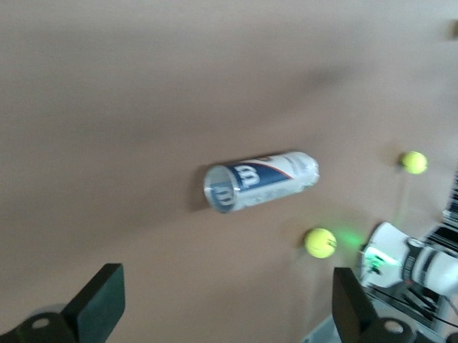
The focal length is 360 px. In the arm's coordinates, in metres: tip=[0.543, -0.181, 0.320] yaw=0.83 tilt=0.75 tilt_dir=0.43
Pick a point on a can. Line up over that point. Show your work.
Can: pixel (246, 183)
Where the gripper would land: (50, 135)
Gap right in the picture ≈ 0.246 m
Gap up in the picture ≈ -0.122 m
Picture right, in the arm's axes = (cos(yaw), sin(yaw)) = (cos(0.83), sin(0.83)) = (0.675, 0.738)
Picture up, in the arm's axes = (-sin(yaw), cos(yaw)) = (-0.738, 0.675)
Move = gap right × picture right + gap up × picture up = 0.246 × (0.675, 0.738) + (-0.122) × (-0.738, 0.675) = (0.256, 0.099) m
Target = tip + move = (0.543, -0.181) + (0.256, 0.099) = (0.799, -0.082) m
Distance to move = √(0.256² + 0.099²) = 0.274 m
Lined up already (within 0.02 m)? 0.274 ≥ 0.02, so no
